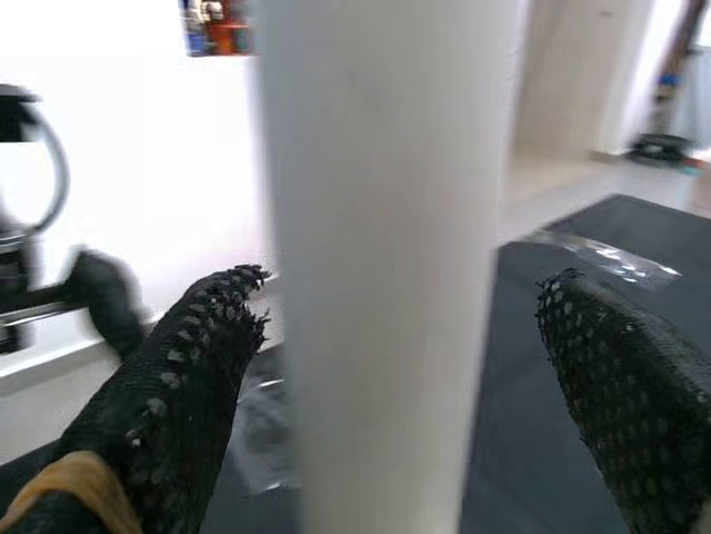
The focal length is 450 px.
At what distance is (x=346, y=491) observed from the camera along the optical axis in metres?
0.092

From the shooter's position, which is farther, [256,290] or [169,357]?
[256,290]

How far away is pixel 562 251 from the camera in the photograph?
56.6 centimetres

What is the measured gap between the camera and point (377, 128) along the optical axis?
0.064 meters

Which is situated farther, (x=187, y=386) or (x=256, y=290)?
(x=256, y=290)

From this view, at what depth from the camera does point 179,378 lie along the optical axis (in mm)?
64

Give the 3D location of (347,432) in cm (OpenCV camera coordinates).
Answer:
(-0.3, 3.2, 8.7)

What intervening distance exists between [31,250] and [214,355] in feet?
0.730

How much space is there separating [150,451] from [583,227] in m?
0.684

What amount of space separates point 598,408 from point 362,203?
50mm

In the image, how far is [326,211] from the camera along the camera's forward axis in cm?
7.0

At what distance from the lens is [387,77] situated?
0.202 feet

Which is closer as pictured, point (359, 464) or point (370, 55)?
point (370, 55)

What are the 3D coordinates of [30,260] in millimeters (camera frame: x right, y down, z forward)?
(-174, -2, 235)

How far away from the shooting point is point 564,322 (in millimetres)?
84

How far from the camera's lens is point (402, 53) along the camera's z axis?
0.198ft

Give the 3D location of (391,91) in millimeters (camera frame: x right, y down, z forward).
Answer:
(4, -24, 62)

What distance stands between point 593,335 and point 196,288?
0.070m

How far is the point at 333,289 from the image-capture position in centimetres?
7.5

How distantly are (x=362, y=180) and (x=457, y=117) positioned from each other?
0.052 feet

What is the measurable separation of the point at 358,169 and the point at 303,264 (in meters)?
0.020
